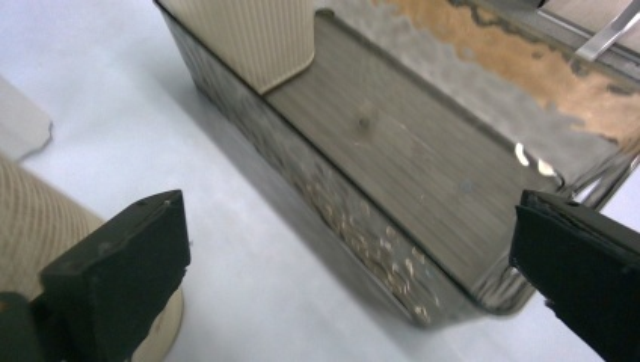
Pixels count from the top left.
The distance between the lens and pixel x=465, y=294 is 0.116 m.
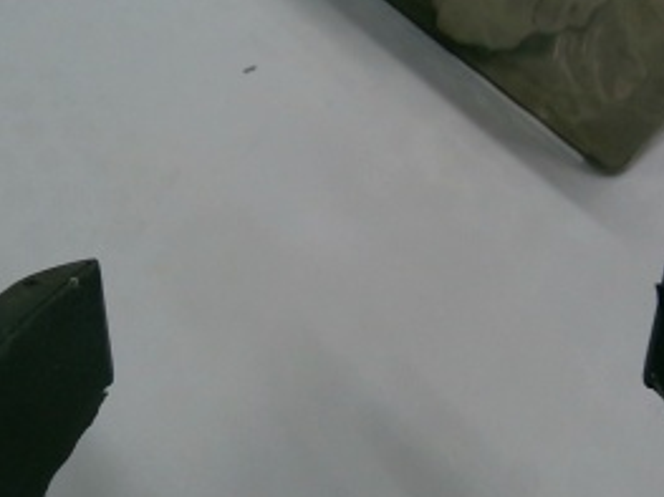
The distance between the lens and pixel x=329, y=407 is 0.171 m.
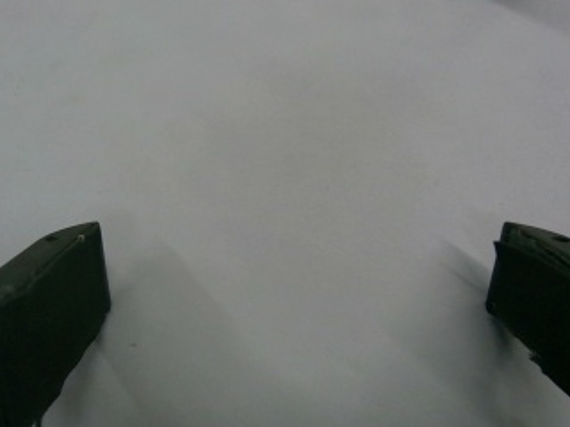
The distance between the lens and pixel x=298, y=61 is 0.132 m.
